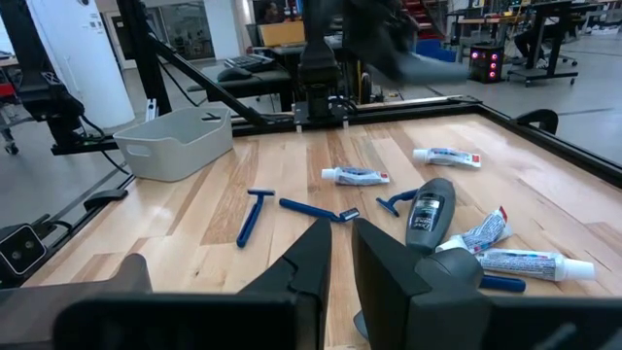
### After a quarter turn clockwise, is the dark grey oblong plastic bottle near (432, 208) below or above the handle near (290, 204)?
below

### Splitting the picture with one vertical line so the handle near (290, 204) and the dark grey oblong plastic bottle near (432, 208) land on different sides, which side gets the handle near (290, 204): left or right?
left

